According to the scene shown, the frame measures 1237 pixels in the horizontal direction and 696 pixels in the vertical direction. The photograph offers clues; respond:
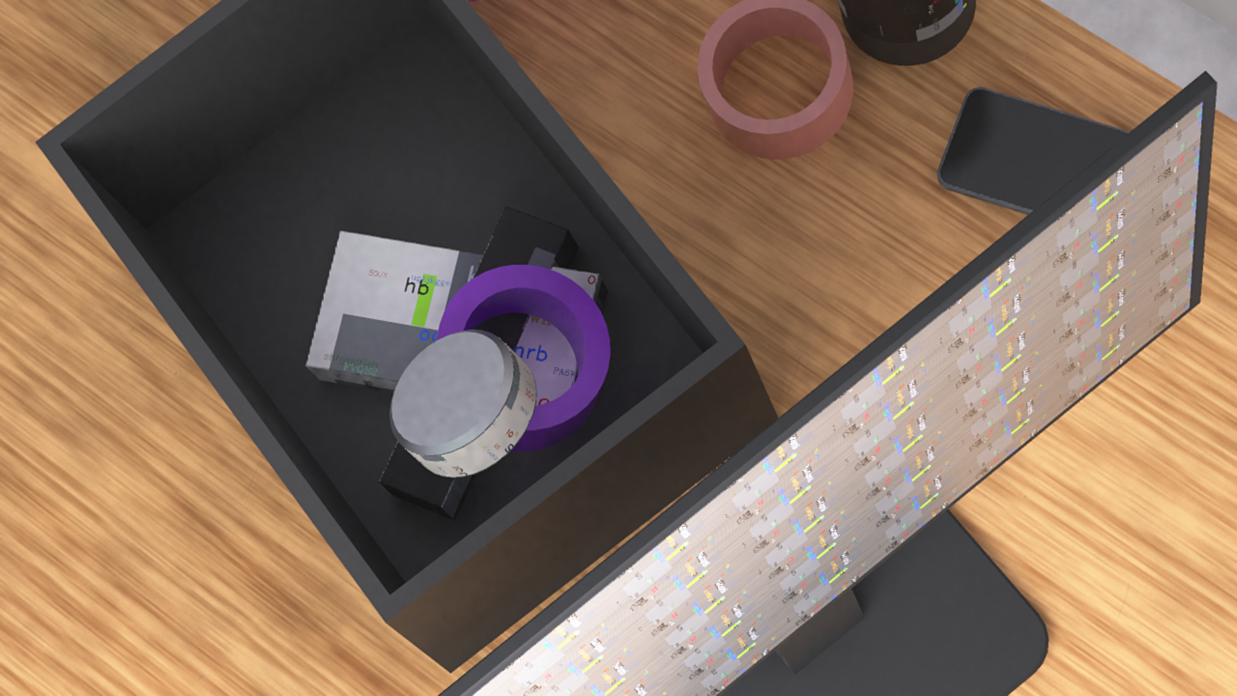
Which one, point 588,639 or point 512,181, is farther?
point 512,181

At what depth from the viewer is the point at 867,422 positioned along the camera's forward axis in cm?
140.8

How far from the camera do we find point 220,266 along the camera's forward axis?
1937 millimetres

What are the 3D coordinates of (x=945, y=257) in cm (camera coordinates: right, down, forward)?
(20.7, -5.7, 186.0)

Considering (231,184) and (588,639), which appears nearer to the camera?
(588,639)

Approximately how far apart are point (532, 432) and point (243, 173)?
0.313 metres

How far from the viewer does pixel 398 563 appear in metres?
1.861

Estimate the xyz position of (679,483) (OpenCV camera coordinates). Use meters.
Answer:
(0.038, 0.084, 1.824)

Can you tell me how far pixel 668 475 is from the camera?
1.794 m

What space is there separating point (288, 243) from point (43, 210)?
174 millimetres

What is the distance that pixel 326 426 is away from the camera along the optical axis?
1.894 m

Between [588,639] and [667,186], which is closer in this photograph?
[588,639]

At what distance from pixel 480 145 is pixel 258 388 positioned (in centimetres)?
21.8

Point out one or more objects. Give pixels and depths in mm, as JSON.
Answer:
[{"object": "can", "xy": [463, 403], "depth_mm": 1708}]

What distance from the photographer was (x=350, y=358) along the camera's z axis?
186.6cm

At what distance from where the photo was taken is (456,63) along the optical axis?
194.9 cm

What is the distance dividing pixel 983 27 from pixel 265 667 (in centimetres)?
61.5

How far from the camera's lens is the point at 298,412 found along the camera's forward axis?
1900mm
